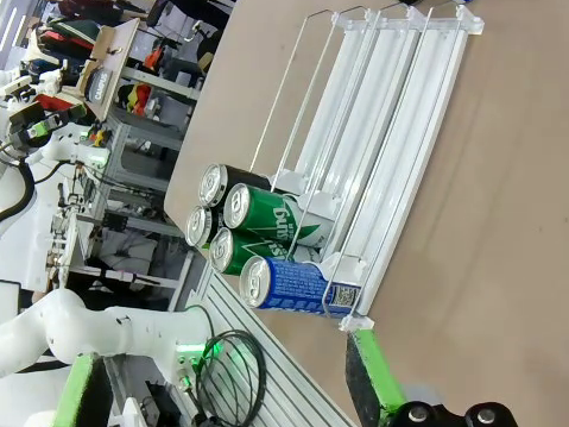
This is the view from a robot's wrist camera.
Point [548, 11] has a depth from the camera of 36 centimetres.
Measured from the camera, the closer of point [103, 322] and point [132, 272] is point [103, 322].
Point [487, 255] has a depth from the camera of 38 centimetres.
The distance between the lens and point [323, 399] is 69 centimetres.
